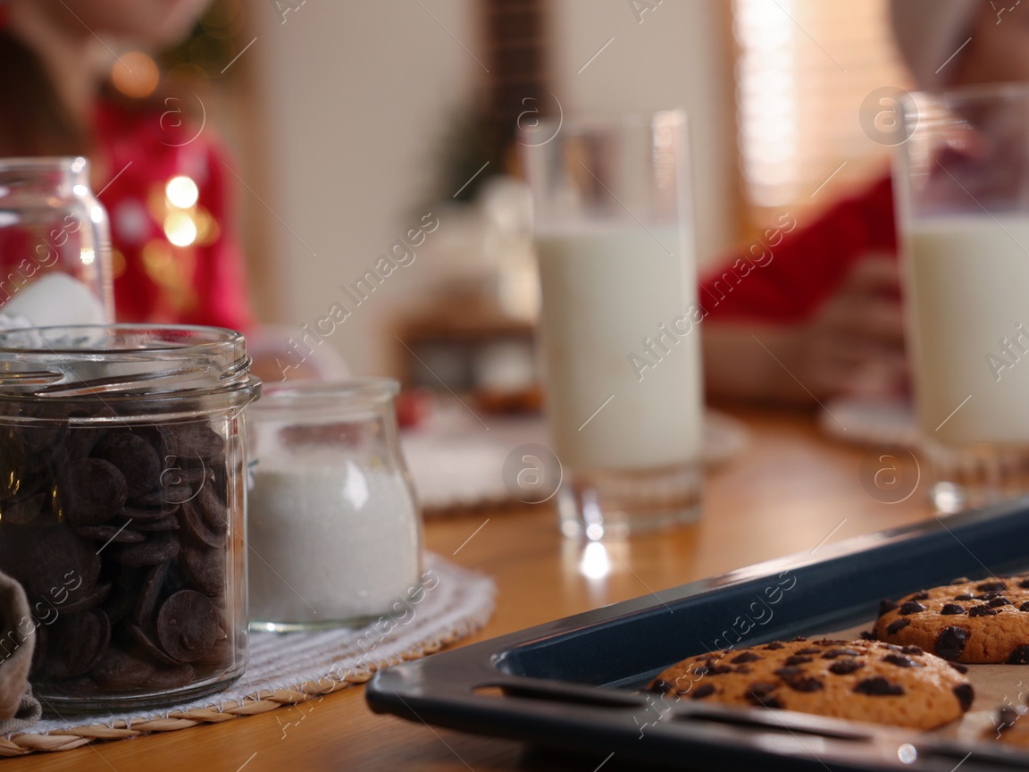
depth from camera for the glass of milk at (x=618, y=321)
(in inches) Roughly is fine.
About 30 inches

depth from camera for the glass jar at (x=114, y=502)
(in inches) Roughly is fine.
About 21 inches

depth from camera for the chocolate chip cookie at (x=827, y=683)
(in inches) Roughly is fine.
About 19 inches

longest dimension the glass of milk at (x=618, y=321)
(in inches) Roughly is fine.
About 6 inches

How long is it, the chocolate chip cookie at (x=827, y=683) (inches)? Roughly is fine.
About 3 inches

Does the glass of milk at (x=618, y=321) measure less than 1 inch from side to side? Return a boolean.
False

